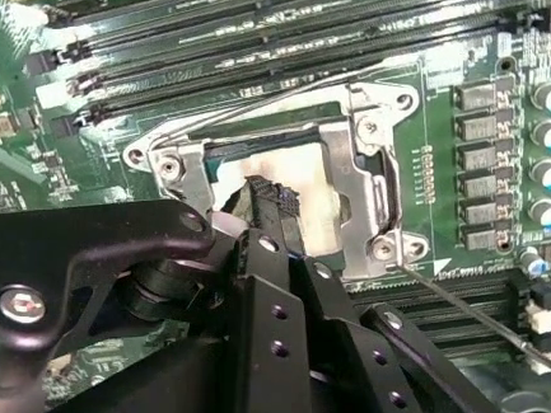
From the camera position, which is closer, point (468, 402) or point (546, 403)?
point (468, 402)

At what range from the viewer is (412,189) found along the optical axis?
0.608ft

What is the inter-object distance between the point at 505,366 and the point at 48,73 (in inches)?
8.21

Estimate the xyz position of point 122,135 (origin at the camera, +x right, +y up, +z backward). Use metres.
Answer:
(-0.054, 0.025, -0.177)

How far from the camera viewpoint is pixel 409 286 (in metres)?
0.201

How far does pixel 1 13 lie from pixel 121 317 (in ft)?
0.394

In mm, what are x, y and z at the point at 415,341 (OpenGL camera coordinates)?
(32, -31, -116)

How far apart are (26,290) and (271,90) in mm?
119

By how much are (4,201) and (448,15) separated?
169mm

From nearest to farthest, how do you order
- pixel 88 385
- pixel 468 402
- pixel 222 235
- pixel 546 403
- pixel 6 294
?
1. pixel 6 294
2. pixel 468 402
3. pixel 222 235
4. pixel 546 403
5. pixel 88 385

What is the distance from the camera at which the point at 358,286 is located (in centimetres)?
20.2

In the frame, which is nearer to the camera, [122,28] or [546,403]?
[122,28]

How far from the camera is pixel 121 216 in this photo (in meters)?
0.098

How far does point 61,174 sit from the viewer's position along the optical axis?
0.184 metres

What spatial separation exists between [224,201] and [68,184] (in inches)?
2.39

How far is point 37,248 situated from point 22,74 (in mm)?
118

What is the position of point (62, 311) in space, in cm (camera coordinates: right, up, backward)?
(-3.0, -1.5, -6.8)

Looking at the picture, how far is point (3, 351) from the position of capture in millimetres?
59

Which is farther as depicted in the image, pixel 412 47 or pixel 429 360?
pixel 412 47

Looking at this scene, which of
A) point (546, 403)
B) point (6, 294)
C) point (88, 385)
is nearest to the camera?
point (6, 294)

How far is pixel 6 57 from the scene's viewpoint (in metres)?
0.167

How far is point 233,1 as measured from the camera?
0.158 meters

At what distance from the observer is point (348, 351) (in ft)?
0.310
